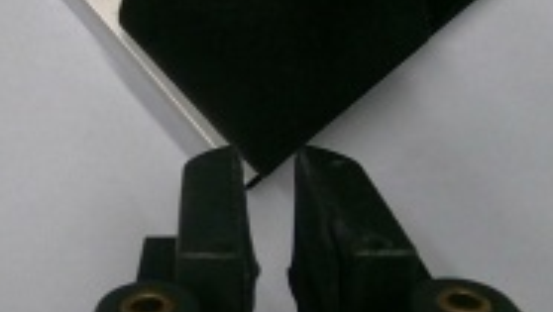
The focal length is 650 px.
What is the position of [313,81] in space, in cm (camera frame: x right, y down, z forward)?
(0.7, -1.5, 13.5)

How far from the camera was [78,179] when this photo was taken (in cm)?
13.6

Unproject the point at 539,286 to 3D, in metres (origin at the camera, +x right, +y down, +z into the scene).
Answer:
(0.053, 0.027, 0.137)

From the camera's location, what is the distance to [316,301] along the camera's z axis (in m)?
0.086

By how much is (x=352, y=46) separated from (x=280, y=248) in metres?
0.045

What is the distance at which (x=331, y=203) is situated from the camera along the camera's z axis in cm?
8.7

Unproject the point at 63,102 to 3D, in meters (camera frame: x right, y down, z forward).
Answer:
(-0.048, -0.012, 0.141)

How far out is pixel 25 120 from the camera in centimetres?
13.9

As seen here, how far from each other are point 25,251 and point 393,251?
87 millimetres

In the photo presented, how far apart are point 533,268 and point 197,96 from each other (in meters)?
0.078

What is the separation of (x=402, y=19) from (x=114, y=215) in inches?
2.91

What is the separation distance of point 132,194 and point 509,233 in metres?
0.080

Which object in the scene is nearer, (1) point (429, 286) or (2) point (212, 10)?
(1) point (429, 286)

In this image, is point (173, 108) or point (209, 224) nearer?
point (209, 224)

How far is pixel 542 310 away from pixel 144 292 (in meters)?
0.096

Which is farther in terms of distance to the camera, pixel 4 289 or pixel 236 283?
pixel 4 289

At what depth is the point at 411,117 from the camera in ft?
0.474

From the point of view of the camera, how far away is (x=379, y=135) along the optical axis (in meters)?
0.143

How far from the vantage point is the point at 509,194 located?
0.464 ft

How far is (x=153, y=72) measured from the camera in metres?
0.141

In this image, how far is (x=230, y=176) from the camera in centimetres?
9.4
